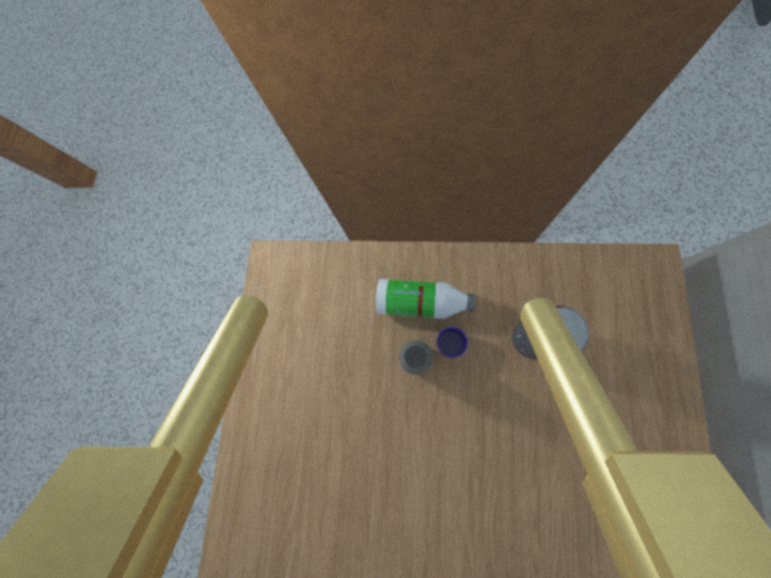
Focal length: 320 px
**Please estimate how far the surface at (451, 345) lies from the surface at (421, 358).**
112 millimeters

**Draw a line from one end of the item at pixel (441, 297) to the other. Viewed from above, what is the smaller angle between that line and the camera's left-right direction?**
5°

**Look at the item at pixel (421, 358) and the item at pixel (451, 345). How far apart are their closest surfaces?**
12 millimeters

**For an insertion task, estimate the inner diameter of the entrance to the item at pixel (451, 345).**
43 millimeters

